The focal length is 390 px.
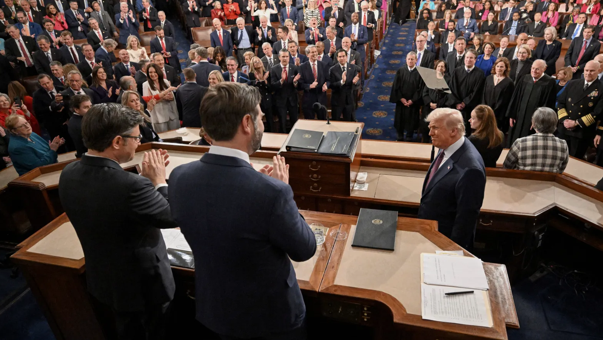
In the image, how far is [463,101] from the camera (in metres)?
5.61

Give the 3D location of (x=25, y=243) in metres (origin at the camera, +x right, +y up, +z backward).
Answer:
(-1.69, -0.45, -2.39)

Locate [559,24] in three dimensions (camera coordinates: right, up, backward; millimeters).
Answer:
(6232, 3513, -9428)

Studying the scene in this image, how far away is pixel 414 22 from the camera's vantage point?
44.0ft

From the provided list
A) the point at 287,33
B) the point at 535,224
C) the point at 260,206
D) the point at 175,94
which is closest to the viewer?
the point at 260,206

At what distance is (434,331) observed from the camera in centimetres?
160

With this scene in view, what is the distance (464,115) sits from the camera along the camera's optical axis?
228 inches

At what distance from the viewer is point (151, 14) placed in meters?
9.98

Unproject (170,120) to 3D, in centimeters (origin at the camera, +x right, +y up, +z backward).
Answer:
(-183, 69, -547)

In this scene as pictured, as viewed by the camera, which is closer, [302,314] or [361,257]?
[302,314]

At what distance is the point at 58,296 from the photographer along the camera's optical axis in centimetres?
236

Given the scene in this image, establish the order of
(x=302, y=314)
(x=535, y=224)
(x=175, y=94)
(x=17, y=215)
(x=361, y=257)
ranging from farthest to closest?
1. (x=175, y=94)
2. (x=17, y=215)
3. (x=535, y=224)
4. (x=361, y=257)
5. (x=302, y=314)

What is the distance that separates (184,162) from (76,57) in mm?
5128

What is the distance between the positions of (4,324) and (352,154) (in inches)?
120

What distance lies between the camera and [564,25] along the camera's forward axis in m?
9.30

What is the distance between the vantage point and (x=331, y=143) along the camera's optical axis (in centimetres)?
319

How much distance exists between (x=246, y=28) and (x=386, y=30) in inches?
225

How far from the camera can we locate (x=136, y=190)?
5.57 feet

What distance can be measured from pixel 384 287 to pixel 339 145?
1527 millimetres

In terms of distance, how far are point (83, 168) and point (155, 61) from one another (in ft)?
15.1

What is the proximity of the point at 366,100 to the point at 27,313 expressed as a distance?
6.12 m

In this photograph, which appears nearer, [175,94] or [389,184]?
[389,184]

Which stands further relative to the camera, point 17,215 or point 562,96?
point 562,96
